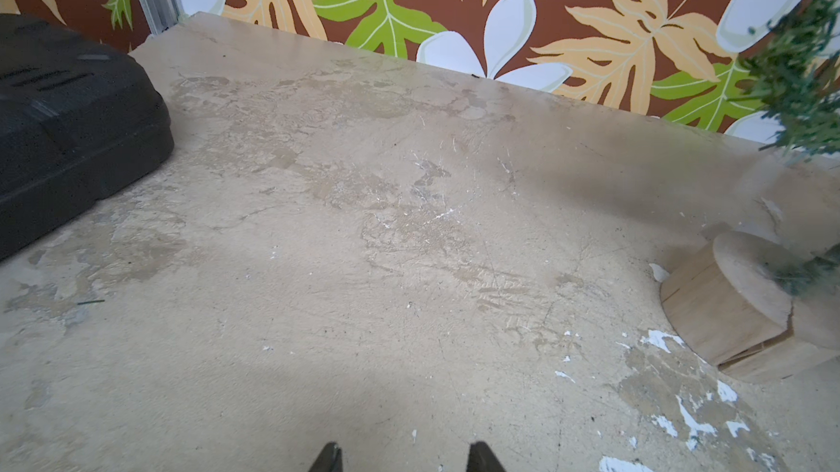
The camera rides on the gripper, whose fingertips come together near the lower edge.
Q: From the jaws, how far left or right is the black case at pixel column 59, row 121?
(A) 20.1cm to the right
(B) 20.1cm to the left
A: (B) 20.1cm to the left
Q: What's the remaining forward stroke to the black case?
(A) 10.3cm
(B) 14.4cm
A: (B) 14.4cm
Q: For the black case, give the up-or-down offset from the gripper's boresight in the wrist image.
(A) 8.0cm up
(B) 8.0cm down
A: (A) 8.0cm up
